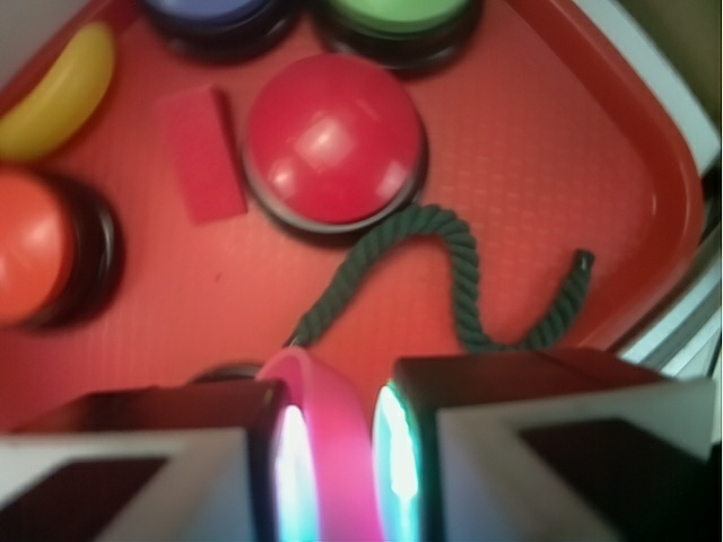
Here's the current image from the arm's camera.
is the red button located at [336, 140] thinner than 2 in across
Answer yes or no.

no

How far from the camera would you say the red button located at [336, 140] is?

15.1 cm

